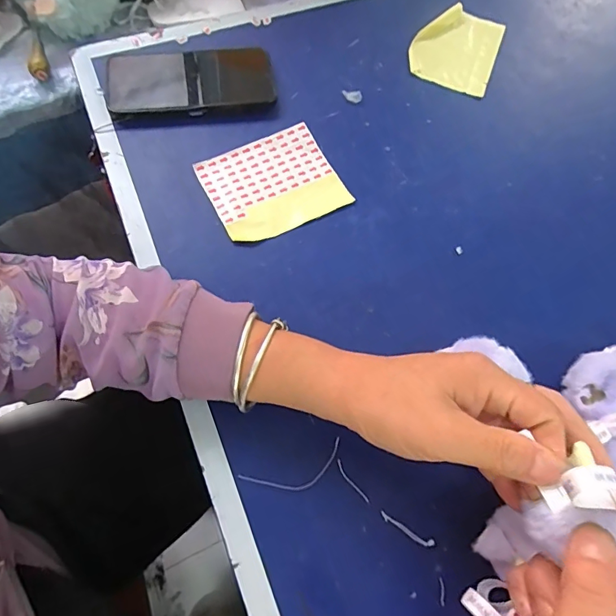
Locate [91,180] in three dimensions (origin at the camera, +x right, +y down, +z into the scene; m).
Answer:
(-0.288, -0.168, 0.562)

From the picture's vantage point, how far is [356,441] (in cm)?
34.7

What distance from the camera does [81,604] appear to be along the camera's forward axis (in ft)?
1.10

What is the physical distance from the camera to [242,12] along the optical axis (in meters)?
0.49

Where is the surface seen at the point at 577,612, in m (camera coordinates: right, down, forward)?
(0.114, 0.130, 0.211)

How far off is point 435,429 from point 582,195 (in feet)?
1.10

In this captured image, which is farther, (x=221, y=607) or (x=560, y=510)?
(x=221, y=607)

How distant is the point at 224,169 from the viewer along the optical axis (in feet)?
1.36

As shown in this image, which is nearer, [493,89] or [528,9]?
[493,89]

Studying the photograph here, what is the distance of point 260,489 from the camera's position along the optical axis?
32.4 cm

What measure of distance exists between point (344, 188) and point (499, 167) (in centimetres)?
15.9

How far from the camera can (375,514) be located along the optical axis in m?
0.33

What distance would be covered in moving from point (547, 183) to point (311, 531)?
382 mm

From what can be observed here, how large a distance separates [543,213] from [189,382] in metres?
0.36

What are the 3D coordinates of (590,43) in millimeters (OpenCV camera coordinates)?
(325, -307, 535)

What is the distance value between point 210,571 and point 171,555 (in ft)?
0.24

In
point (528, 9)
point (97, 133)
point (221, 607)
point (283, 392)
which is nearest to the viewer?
point (283, 392)

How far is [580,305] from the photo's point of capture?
1.328 feet

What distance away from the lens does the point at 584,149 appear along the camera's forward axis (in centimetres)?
47.4

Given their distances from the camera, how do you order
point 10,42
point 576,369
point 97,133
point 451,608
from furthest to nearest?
point 10,42, point 97,133, point 576,369, point 451,608

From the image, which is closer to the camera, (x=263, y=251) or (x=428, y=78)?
(x=263, y=251)

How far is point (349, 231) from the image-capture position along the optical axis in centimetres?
40.8

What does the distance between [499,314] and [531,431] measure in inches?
6.22
